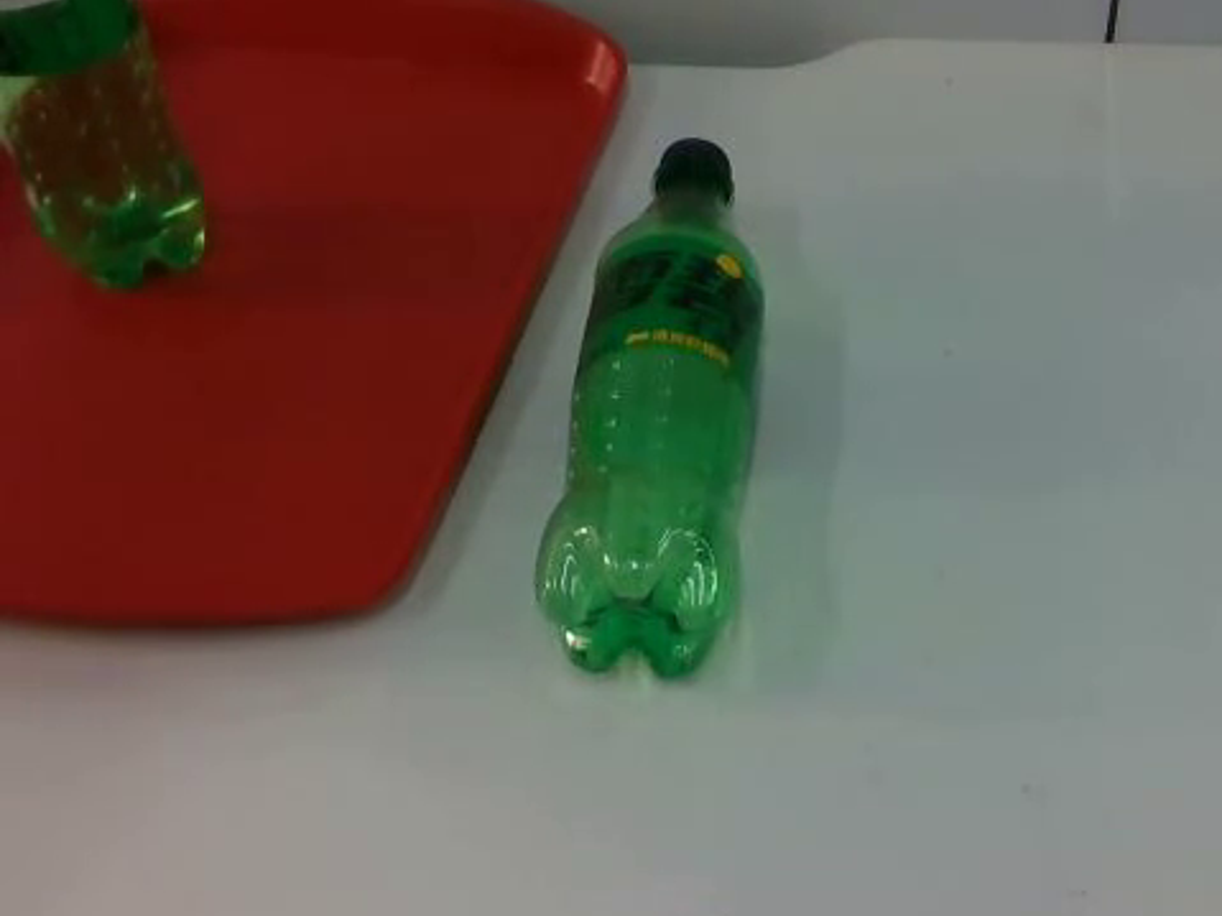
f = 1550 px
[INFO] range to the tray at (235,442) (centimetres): 56
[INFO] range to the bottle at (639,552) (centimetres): 46
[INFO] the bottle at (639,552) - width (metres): 0.06
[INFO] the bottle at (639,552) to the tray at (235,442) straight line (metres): 0.18
